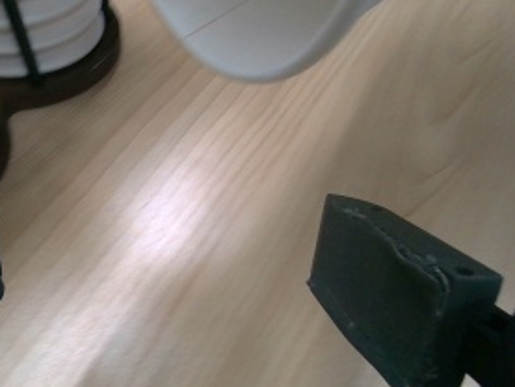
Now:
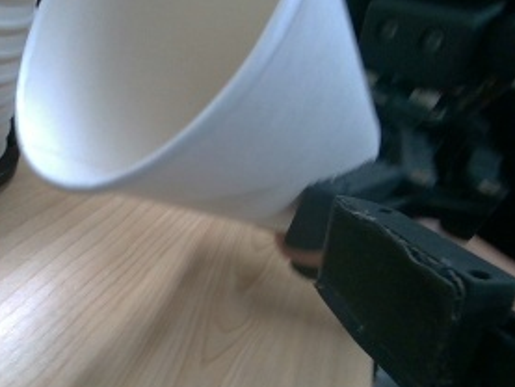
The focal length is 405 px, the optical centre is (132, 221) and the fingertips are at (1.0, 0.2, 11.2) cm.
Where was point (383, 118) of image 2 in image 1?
out of view
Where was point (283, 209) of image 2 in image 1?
out of view
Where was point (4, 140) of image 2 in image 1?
[98, 15]
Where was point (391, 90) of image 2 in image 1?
out of view
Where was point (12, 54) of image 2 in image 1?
out of view
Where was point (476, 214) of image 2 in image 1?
out of view
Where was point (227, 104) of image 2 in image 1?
out of view
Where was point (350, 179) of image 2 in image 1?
out of view
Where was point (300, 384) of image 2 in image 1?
out of view
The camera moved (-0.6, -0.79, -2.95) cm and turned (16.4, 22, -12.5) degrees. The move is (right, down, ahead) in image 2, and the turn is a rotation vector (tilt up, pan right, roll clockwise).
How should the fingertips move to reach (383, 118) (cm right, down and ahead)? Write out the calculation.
Same point in image 1: out of view, so can't triangulate
Depth by eye ≈ 17.0 cm
Right of the camera ≈ 10.7 cm
Down from the camera ≈ -4.4 cm
From the fingertips = (right, down, depth) - fingertips = (10.7, -4.4, 17.0) - (1.0, 0.2, 11.2) = (9.7, -4.6, 5.8) cm
Would closing now pinch that exact spot? no
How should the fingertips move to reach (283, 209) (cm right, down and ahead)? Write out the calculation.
Same point in image 1: out of view, so can't triangulate
Depth by eye ≈ 13.5 cm
Right of the camera = (x - centre x) × depth / focal length = (283 - 132) × 13.5 / 405 = 5.0 cm
Down from the camera = (y - centre y) × depth / focal length = (209 - 221) × 13.5 / 405 = -0.4 cm
From the fingertips = (right, down, depth) - fingertips = (5.0, -0.4, 13.5) - (1.0, 0.2, 11.2) = (4.0, -0.6, 2.3) cm
Would closing now pinch that exact spot? no
